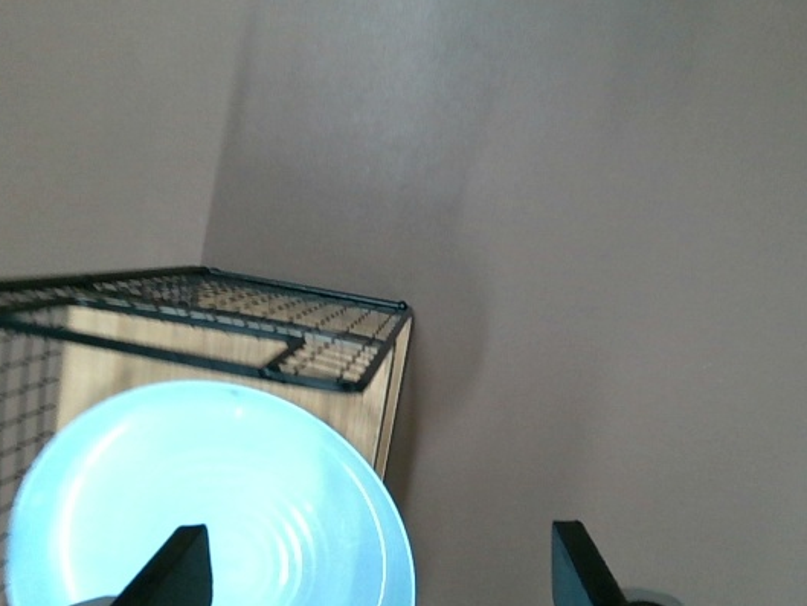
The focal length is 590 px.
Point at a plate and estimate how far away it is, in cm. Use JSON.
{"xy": [310, 545], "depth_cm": 26.6}
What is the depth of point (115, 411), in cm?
24.5
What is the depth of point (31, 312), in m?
0.22
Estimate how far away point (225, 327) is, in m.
0.23
